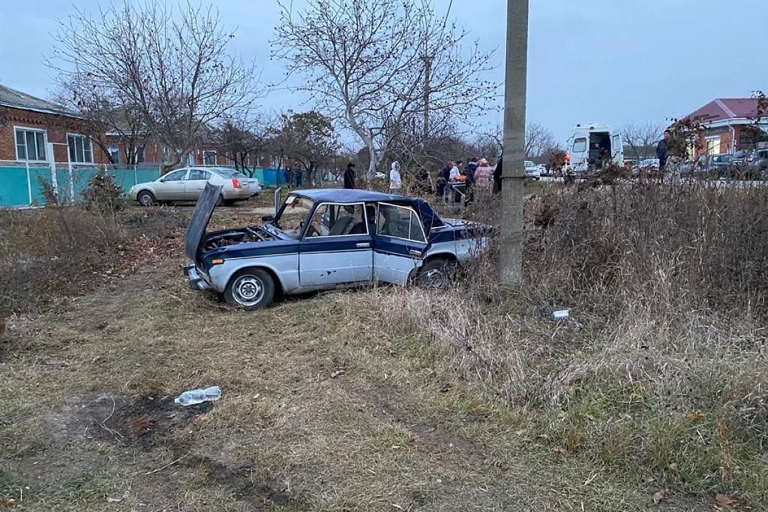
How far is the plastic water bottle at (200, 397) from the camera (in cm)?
416.8
